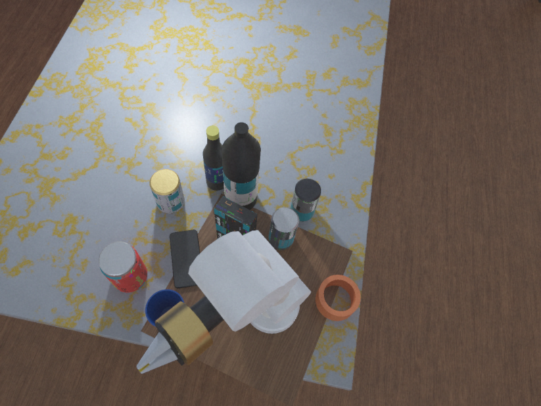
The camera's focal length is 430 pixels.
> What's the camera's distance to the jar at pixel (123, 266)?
93.9 cm
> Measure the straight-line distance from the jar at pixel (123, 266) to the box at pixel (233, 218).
26.0 cm
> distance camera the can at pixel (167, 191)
105.1 cm
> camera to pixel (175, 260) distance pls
107.8 cm
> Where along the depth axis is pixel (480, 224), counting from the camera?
221.6 cm
